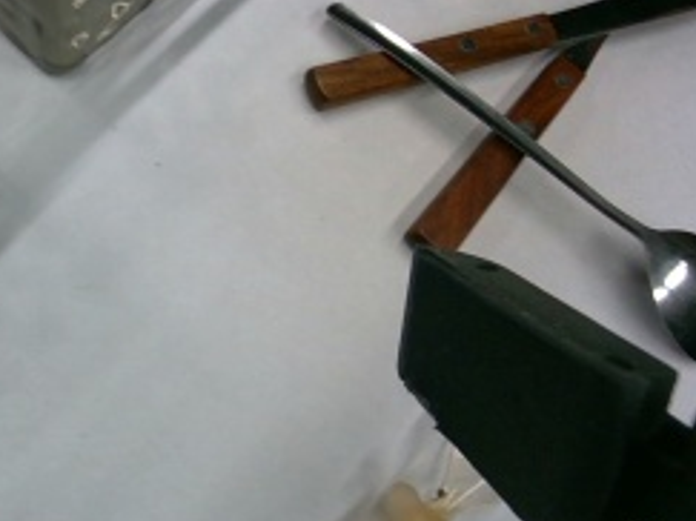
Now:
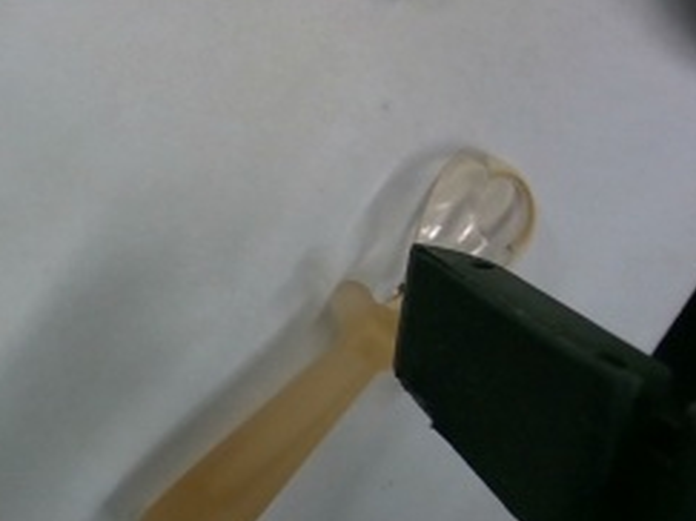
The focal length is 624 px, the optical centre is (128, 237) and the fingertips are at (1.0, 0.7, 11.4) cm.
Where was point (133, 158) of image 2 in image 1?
[245, 369]
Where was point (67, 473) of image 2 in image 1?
out of view
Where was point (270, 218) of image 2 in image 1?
[340, 426]
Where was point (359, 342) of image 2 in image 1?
out of view
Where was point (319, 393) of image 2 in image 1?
out of view
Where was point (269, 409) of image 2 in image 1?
out of view
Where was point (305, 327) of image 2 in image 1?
[364, 514]
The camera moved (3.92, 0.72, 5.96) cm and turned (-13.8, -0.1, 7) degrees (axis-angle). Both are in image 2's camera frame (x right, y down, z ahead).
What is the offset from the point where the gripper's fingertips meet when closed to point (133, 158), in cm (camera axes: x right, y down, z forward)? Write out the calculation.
Match in image 1: (245, 369)
Lens distortion: small
With the camera's turn undone = (245, 369) rotated by (13.8, 0.1, -7) degrees = (250, 202)
Disparity in x = 250 − 133 = 117 px
Pixels from centre = 250 − 128 = 122 px
Depth = (focal length × move right − pixels from centre × move ahead) ÷ disparity = (624 × 3.92 − 122 × 5.96) ÷ 117 = (2446.08 − 727.12) ÷ 117 = 1718.96 ÷ 117 = 14.7 cm
Right of the camera = (x − centre x) × depth ÷ focal length = (133 − 128) × 14.7 ÷ 624 = 0.1 cm
Down from the camera = (y − centre y) × depth ÷ focal length = (158 − 237) × 14.7 ÷ 624 = -1.9 cm
From the fingertips = (right, down, depth) − fingertips = (0.1, -1.9, 14.7) − (1.0, 0.7, 11.4) = (-0.9, -2.6, 3.3) cm
If I closed now, would that point be between the fingertips? no
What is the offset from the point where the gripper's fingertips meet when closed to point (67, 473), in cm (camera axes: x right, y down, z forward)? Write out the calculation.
Match in image 1: out of view, so can't triangulate
Estimated depth ≈ 14.4 cm
Right of the camera = (x − centre x) × depth ÷ focal length = (67 − 128) × 14.4 ÷ 624 = -1.4 cm
Down from the camera = (y − centre y) × depth ÷ focal length = (473 − 237) × 14.4 ÷ 624 = 5.4 cm
From the fingertips = (right, down, depth) − fingertips = (-1.4, 5.4, 14.4) − (1.0, 0.7, 11.4) = (-2.4, 4.7, 3.0) cm
If I closed now, would that point be between the fingertips? no
